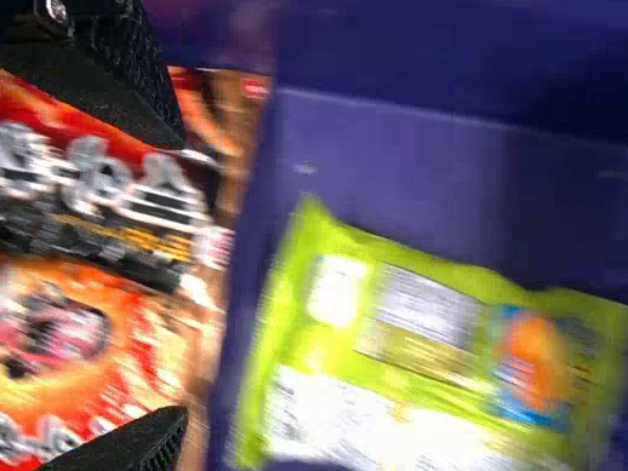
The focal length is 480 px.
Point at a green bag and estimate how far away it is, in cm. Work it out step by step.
Pixel: (406, 368)
Endpoints: (258, 327), (606, 430)
Span in the image = sqrt((606 - 258)^2 + (430 - 327)^2) = 363 px
True span ≈ 22.9 cm
Distance from the camera = focal length * true span / span in the image = 480 * 22.9 / 363 = 30.3 cm
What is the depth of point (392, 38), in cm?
28.6
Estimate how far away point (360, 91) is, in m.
0.347
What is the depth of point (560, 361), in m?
0.297
